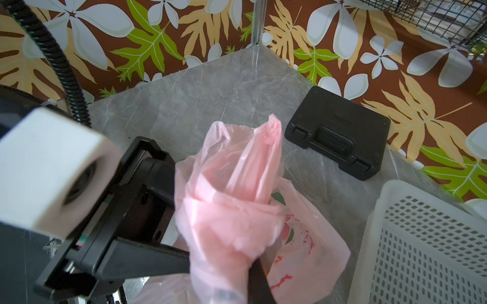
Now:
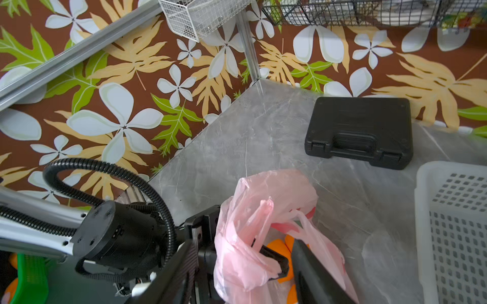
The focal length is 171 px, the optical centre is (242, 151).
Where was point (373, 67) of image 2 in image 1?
[373, 77]
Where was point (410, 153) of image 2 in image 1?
[378, 168]
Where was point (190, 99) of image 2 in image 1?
[175, 24]
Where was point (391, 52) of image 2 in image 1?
[397, 67]
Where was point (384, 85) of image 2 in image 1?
[374, 100]
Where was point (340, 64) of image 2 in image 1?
[345, 61]
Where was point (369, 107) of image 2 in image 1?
[357, 114]
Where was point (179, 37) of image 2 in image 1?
out of view
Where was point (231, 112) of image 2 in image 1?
[218, 64]
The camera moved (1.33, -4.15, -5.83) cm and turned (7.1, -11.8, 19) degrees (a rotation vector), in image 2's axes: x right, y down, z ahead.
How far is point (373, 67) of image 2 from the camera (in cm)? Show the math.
In image 1: (373, 77)
Lens distortion: small, but non-square pixels can throw off triangulation
Depth ≈ 49.4 cm
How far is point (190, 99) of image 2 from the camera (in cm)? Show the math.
In image 1: (175, 24)
Lens distortion: small, but non-square pixels can throw off triangulation
Depth ≈ 71.6 cm
